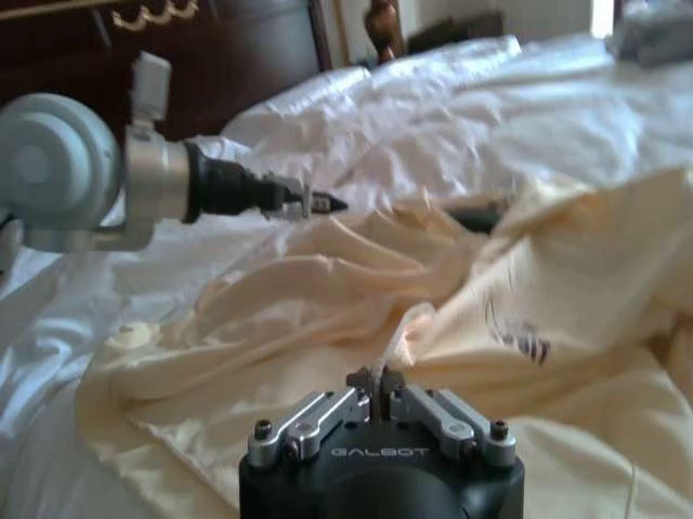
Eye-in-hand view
(1) Am I right that the point at (309, 128) is closer to the camera than the fabric @ (357, 293), or not?
Options: No | Yes
Solution: No
(2) please estimate depth for the point at (216, 327)
Options: 27.4 cm | 85.2 cm | 48.3 cm
Solution: 48.3 cm
(3) Is the point at (340, 51) nearer to the point the photo was taken from than the point at (649, 71)?
Options: No | Yes
Solution: No
(4) Range to the point at (562, 23)?
Options: 122.6 cm | 435.4 cm | 187.0 cm | 285.4 cm
Solution: 285.4 cm
